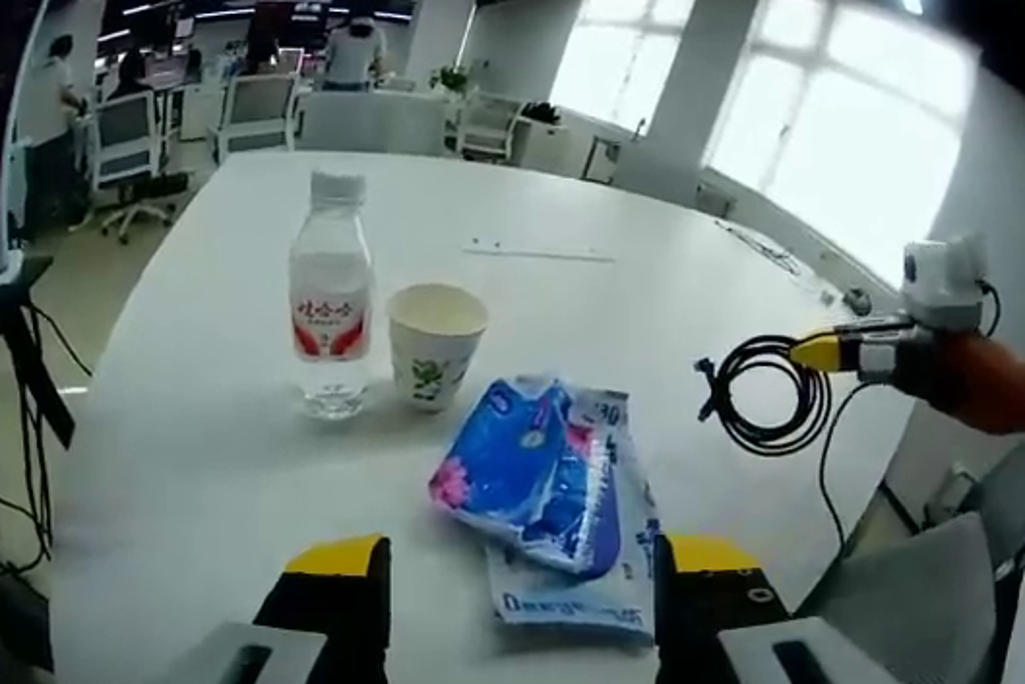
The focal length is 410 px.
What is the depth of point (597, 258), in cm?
68.7
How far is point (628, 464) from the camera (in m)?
0.316
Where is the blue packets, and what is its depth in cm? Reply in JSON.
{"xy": [545, 481], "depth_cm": 24.6}
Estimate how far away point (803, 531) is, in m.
0.306
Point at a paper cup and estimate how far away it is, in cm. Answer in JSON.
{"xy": [433, 340], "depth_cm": 26.2}
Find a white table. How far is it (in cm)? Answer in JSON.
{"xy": [181, 464], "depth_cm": 19.9}
